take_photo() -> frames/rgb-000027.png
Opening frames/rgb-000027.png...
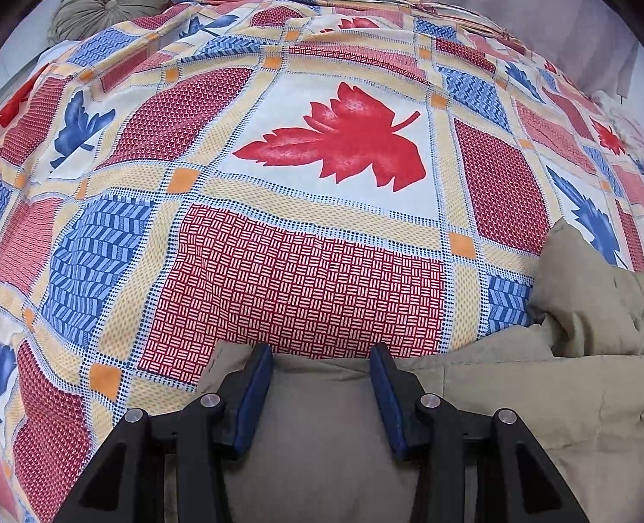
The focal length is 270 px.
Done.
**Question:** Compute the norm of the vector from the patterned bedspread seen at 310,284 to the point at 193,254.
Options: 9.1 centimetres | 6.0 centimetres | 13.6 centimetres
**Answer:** 6.0 centimetres

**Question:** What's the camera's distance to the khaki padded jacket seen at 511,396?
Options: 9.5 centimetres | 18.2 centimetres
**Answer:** 9.5 centimetres

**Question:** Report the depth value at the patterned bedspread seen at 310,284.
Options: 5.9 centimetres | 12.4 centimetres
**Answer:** 12.4 centimetres

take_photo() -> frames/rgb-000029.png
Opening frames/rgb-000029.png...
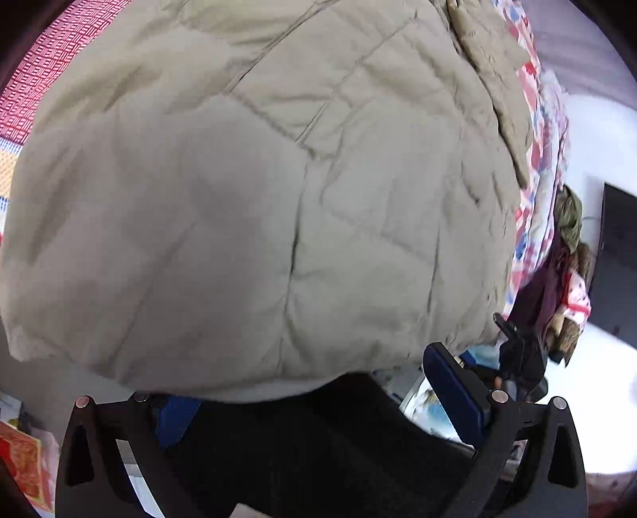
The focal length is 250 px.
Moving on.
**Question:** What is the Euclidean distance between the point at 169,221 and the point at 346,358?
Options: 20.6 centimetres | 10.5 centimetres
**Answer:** 10.5 centimetres

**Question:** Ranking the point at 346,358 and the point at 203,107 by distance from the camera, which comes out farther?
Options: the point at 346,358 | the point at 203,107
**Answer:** the point at 346,358

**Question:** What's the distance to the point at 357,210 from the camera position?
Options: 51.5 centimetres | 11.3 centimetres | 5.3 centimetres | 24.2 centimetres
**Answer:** 11.3 centimetres

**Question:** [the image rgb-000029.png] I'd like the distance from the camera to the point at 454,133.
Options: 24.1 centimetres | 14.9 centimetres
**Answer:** 14.9 centimetres

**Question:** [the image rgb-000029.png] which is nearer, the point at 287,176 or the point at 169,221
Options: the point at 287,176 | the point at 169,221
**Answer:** the point at 169,221

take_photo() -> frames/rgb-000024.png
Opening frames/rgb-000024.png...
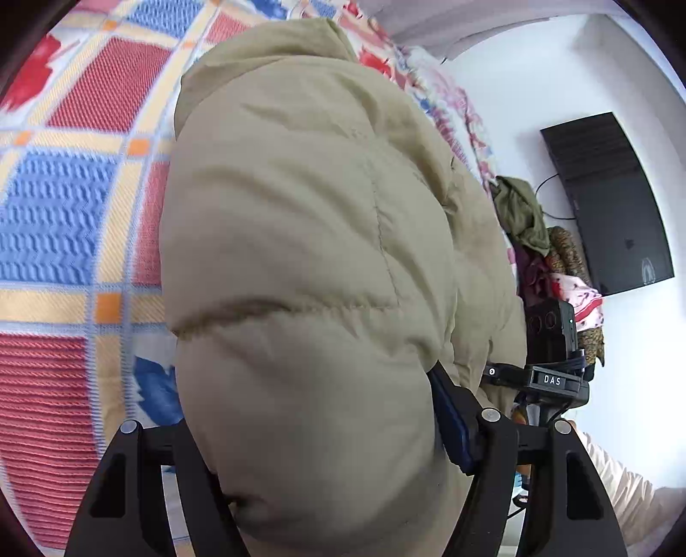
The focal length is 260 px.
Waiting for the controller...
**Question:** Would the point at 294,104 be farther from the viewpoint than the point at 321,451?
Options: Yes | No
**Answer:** Yes

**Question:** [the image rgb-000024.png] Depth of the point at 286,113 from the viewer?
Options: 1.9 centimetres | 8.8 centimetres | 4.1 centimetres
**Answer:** 8.8 centimetres

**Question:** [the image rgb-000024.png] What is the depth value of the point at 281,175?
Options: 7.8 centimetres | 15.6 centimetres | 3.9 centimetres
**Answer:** 7.8 centimetres

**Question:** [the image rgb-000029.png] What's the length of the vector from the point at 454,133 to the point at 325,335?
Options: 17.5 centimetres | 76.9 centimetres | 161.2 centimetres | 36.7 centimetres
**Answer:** 17.5 centimetres

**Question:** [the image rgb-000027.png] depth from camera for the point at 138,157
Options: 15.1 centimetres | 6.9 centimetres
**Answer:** 15.1 centimetres

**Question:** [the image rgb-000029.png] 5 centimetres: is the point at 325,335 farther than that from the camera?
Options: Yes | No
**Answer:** Yes

